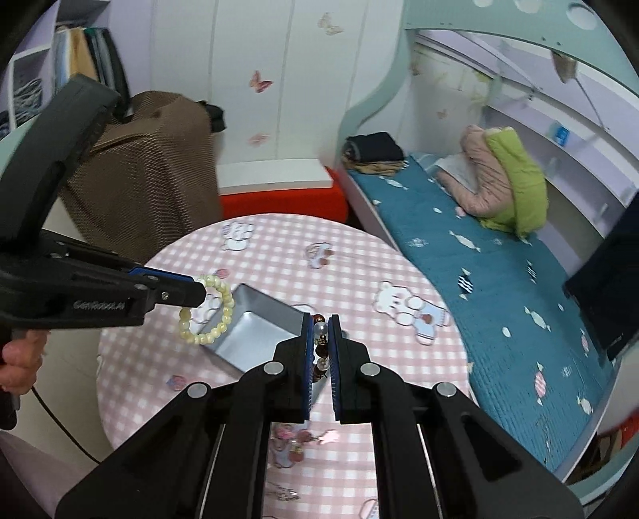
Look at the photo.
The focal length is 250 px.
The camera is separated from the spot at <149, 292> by 0.106 m.
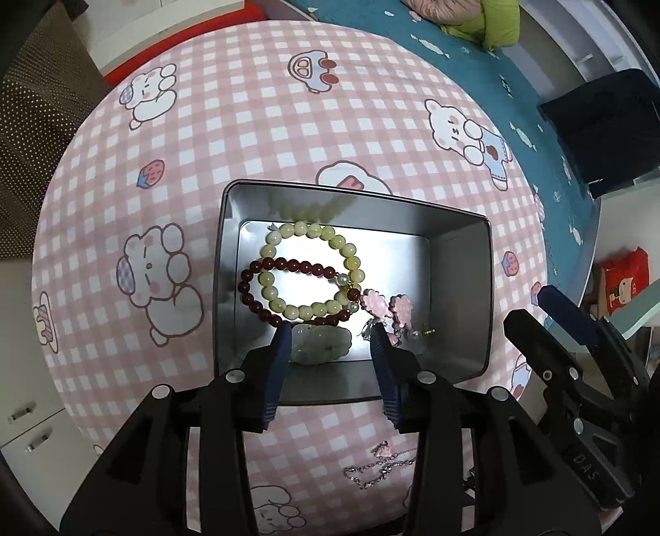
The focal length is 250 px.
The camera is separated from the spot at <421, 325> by 0.183 m.
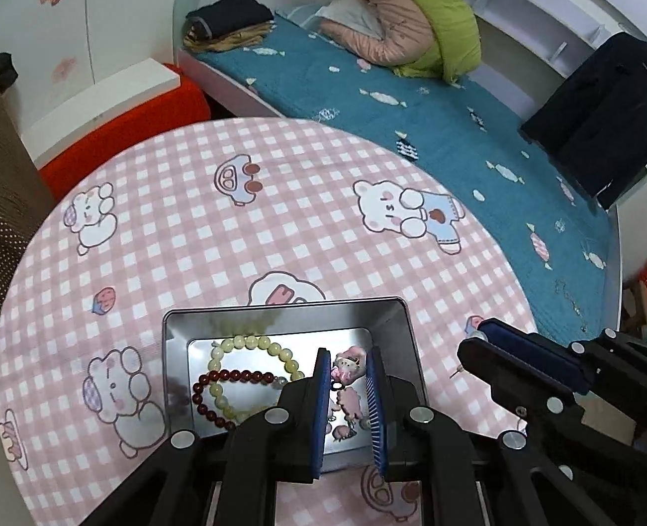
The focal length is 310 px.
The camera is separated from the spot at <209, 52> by 0.905 m.
